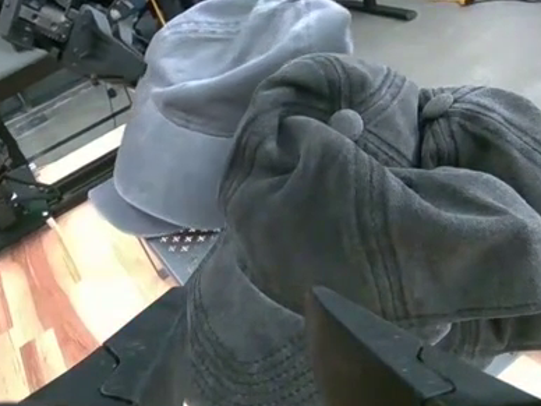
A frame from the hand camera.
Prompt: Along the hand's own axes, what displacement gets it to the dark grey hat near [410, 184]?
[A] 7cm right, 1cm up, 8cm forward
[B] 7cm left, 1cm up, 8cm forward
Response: A

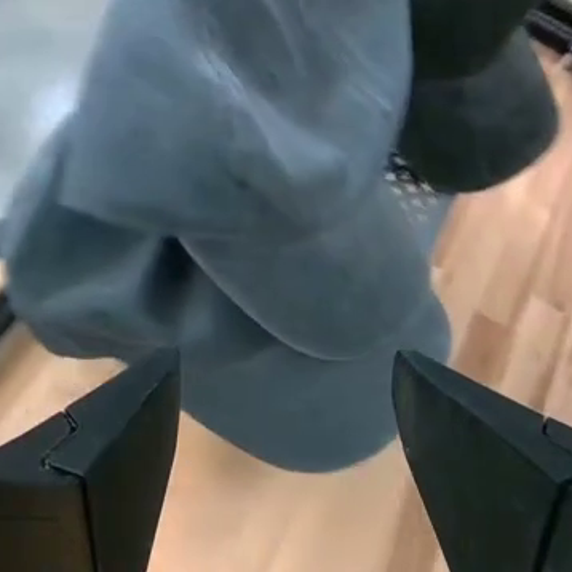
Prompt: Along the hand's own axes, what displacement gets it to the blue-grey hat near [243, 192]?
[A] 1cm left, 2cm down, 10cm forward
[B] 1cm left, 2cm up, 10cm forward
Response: B

